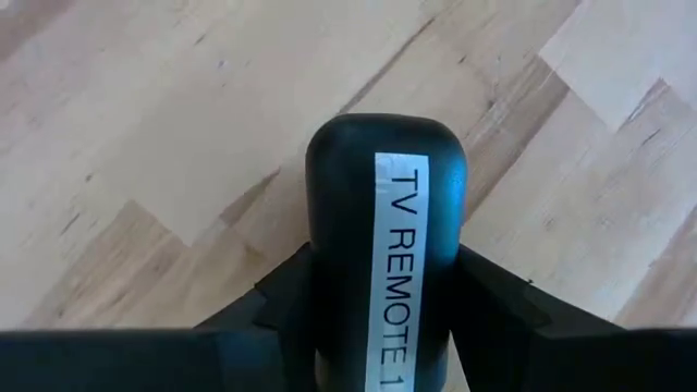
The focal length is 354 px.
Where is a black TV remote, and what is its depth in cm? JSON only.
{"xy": [387, 239], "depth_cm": 7.6}
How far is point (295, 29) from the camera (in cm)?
10.2
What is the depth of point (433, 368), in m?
0.08
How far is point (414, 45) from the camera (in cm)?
10.8
